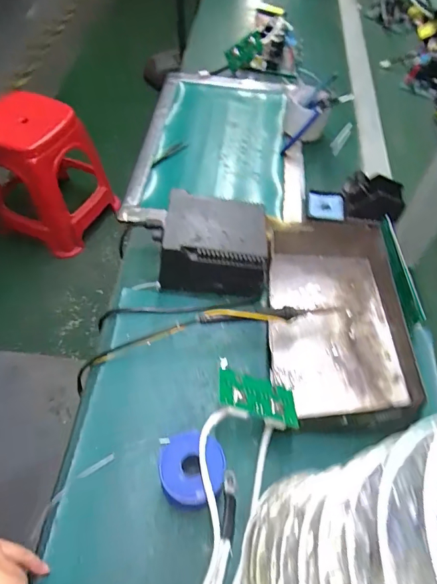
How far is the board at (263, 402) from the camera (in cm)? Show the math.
Edge pixels: (218, 383), (295, 411)
True size ≈ 8.6 cm
Apparent size = sqrt((295 - 218)^2 + (411 - 383)^2) = 82 px
Focal length ≈ 410 px
Distance = focal length * true size / apparent size = 410 * 8.6 / 82 = 43.0 cm
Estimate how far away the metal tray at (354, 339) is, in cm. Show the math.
Edge pixels: (314, 222), (368, 427)
True size ≈ 27.9 cm
Apparent size = sqrt((368 - 314)^2 + (427 - 222)^2) = 212 px
Distance = focal length * true size / apparent size = 410 * 27.9 / 212 = 54.0 cm
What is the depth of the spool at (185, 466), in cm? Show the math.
Edge pixels: (193, 429), (193, 507)
True size ≈ 8.0 cm
Apparent size = 507 - 429 = 78 px
Distance = focal length * true size / apparent size = 410 * 8.0 / 78 = 42.1 cm
